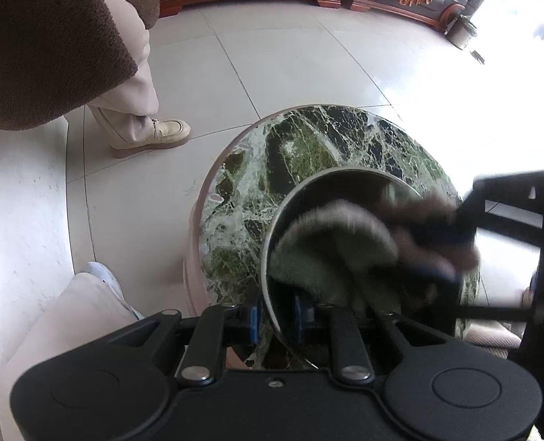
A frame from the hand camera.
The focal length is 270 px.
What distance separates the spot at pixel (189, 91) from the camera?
Depth: 81.9 centimeters.
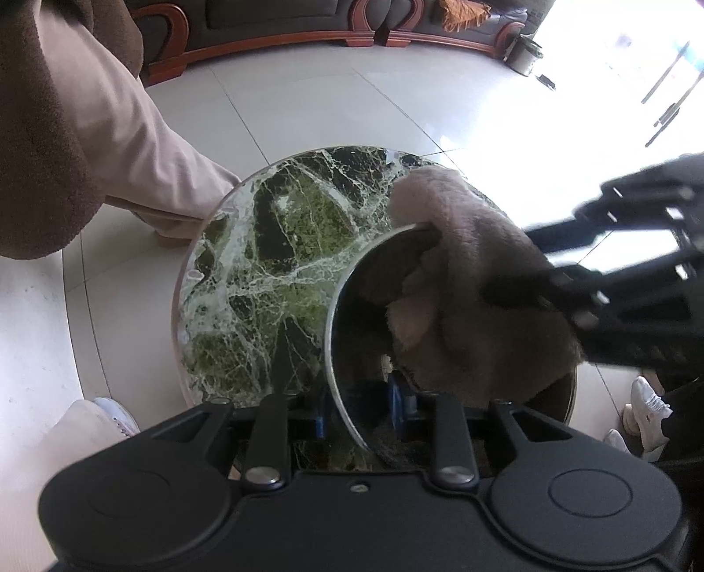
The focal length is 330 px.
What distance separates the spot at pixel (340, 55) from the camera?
Depth: 121.2 centimeters.
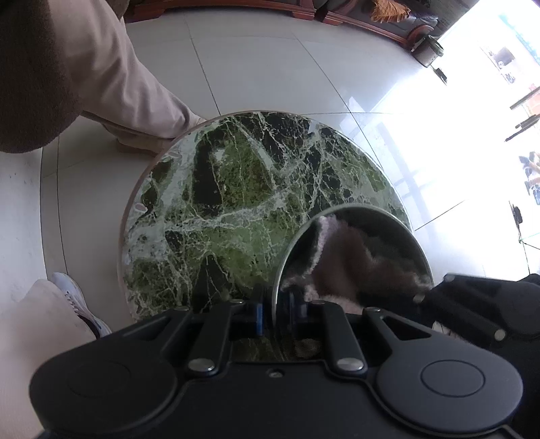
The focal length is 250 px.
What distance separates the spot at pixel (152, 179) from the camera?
Depth: 17.6 centimeters.
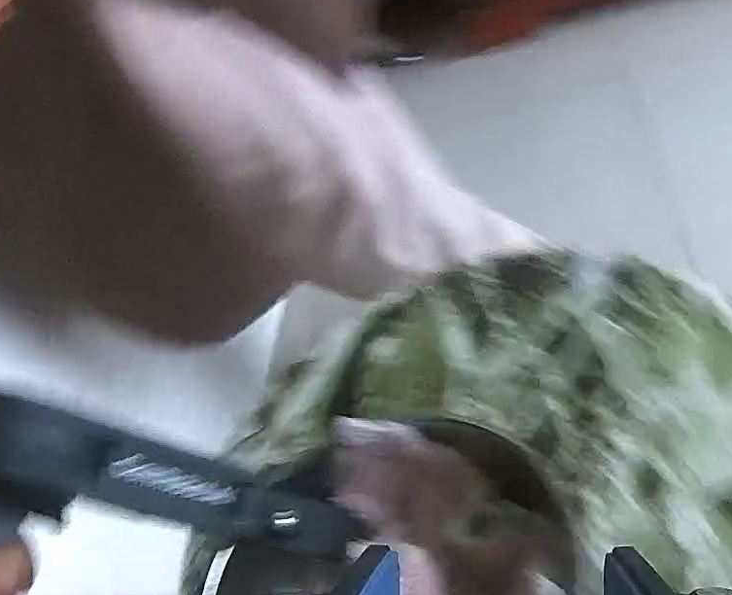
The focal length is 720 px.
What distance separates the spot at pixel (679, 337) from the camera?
Depth: 27.9 centimeters.
